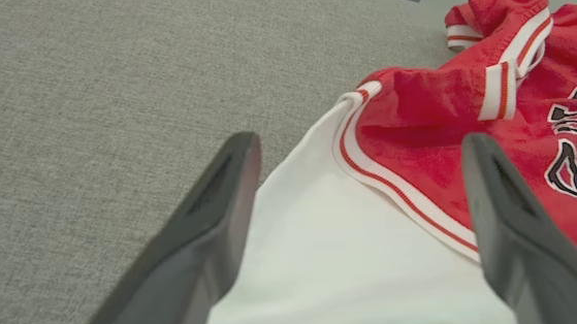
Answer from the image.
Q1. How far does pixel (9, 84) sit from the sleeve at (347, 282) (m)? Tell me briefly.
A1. It's about 0.170 m.

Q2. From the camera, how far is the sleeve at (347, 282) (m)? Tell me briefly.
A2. Somewhere near 0.185 m.

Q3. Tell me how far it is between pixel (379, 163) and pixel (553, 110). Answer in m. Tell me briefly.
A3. 0.134 m or so.

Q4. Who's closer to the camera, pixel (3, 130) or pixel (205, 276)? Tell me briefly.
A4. Pixel (205, 276) is closer to the camera.

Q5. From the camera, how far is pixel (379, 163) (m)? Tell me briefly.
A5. Around 0.232 m.

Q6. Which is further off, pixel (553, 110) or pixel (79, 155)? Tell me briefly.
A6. Pixel (553, 110) is farther.

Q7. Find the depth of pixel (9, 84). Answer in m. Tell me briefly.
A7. Looks like 0.231 m.

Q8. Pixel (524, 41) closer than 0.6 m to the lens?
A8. yes

